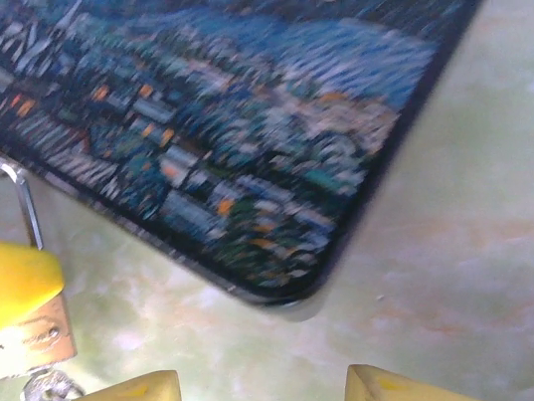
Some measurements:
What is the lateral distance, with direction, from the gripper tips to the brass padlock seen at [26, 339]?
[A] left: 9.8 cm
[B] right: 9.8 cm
A
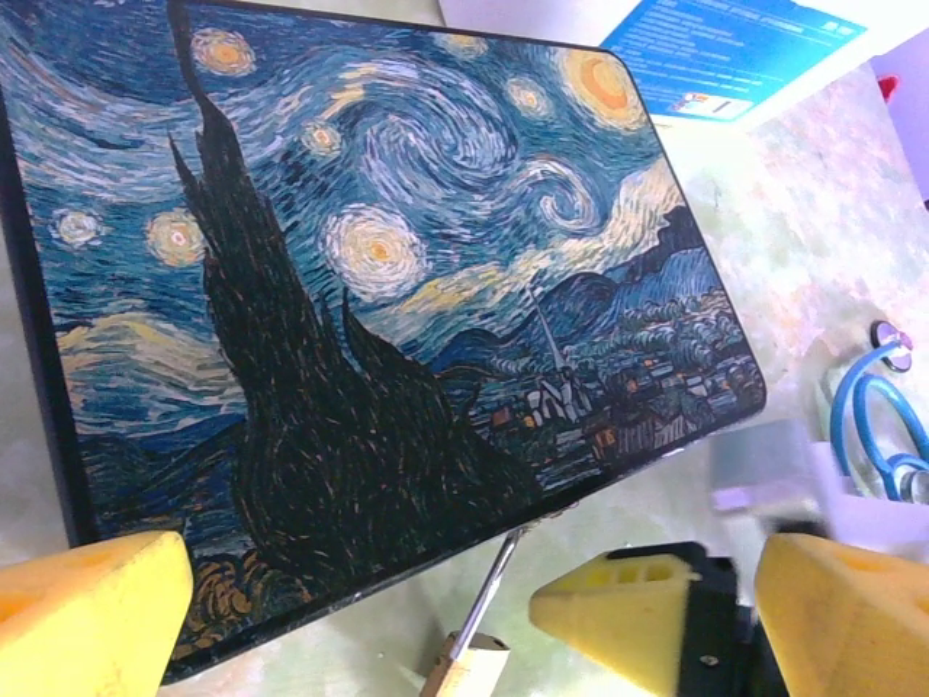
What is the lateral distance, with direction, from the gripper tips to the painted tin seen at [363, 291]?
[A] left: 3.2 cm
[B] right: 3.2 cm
A
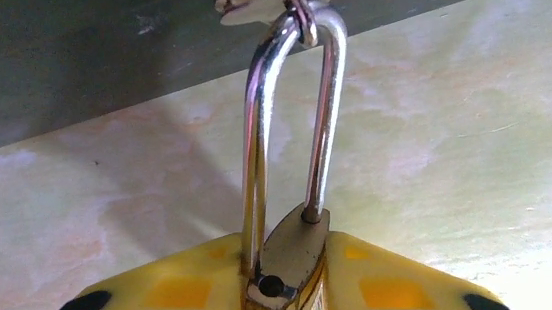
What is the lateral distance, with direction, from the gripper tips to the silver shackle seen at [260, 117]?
left: 0.4 cm
